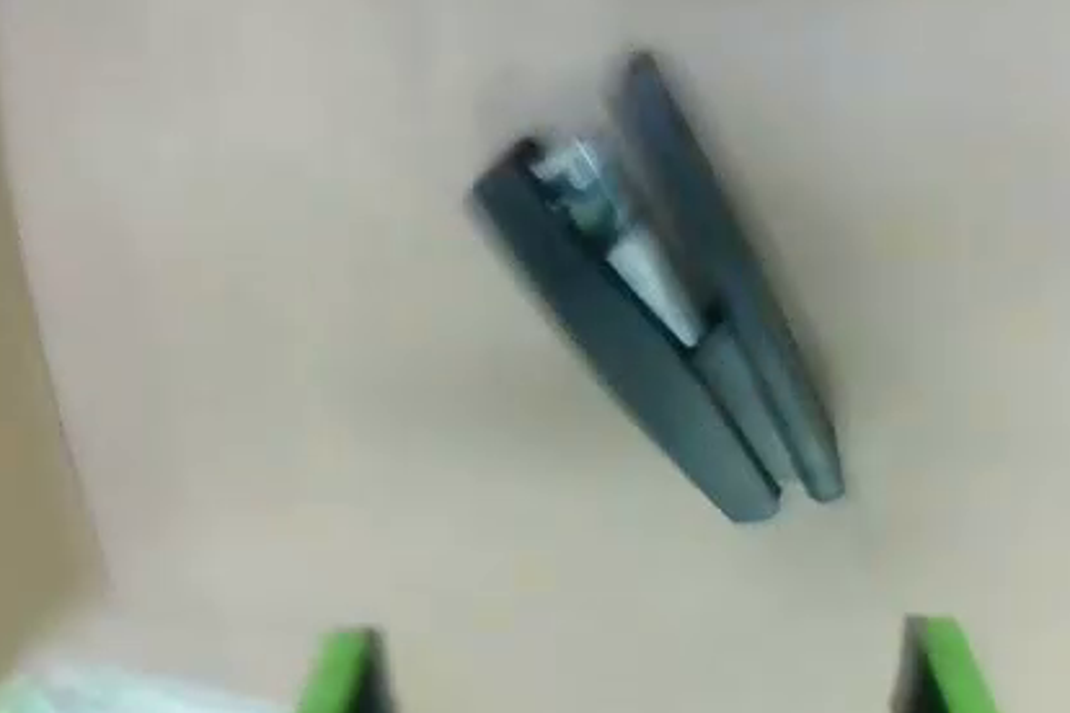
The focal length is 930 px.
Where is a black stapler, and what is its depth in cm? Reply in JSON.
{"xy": [624, 231], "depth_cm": 21.7}
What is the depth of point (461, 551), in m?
0.287
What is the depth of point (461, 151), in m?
0.231
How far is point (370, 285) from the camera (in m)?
0.249
